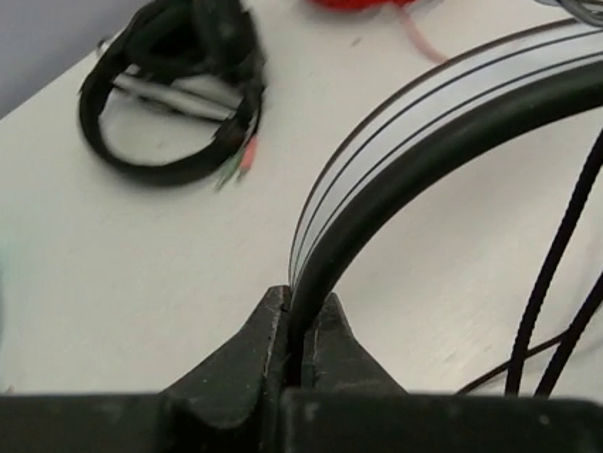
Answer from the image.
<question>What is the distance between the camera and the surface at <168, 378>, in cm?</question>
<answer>41.8 cm.</answer>
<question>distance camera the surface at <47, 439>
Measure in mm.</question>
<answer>33 mm.</answer>
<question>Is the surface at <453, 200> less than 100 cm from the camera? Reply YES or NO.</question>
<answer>YES.</answer>
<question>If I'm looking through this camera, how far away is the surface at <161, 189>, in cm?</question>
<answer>50.2 cm.</answer>
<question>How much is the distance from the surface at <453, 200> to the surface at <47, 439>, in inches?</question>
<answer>16.6 in.</answer>
